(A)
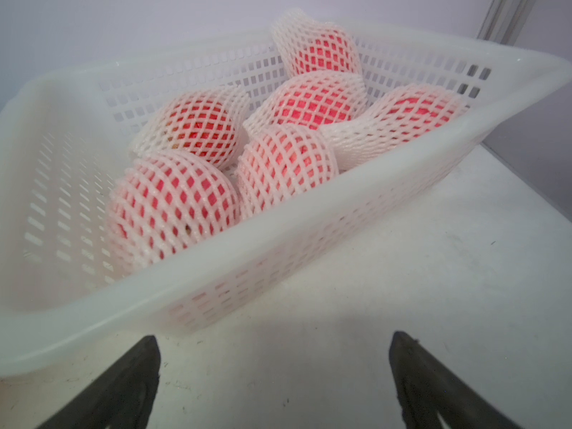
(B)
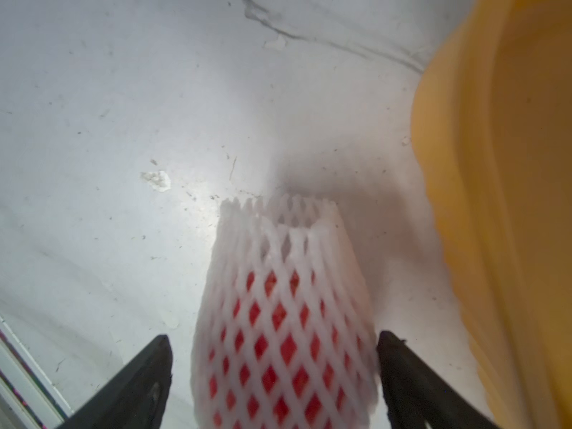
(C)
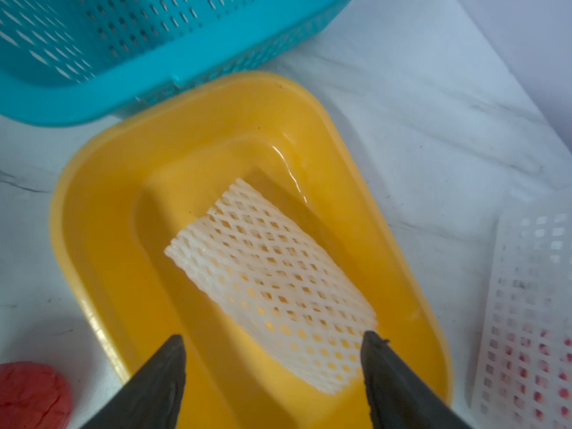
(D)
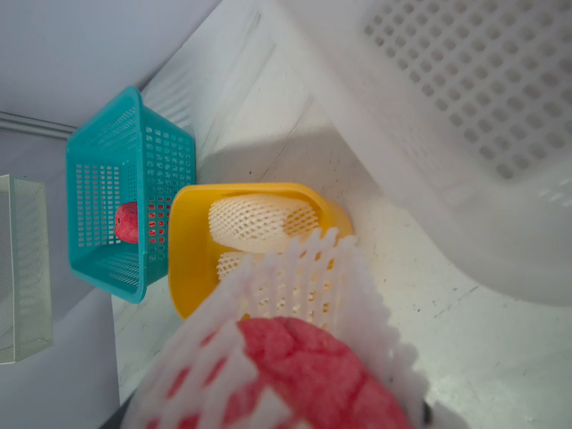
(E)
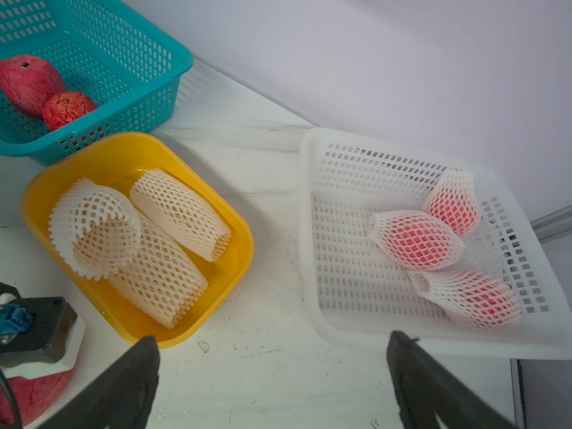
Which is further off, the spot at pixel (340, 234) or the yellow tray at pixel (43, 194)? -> spot at pixel (340, 234)
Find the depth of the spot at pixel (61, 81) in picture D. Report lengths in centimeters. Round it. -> 46
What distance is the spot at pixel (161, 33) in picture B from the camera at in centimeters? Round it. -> 12
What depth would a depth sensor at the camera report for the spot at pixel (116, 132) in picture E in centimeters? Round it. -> 32
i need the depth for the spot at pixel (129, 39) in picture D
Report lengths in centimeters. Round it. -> 40
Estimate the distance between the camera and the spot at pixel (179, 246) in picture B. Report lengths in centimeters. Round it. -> 14
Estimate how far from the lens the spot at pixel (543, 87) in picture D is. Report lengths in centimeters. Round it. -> 17
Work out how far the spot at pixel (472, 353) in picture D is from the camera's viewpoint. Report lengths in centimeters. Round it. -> 20
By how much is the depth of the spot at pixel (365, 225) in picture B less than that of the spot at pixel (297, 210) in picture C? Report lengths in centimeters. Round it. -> 8
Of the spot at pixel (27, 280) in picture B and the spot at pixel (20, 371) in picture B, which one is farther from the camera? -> spot at pixel (20, 371) in picture B
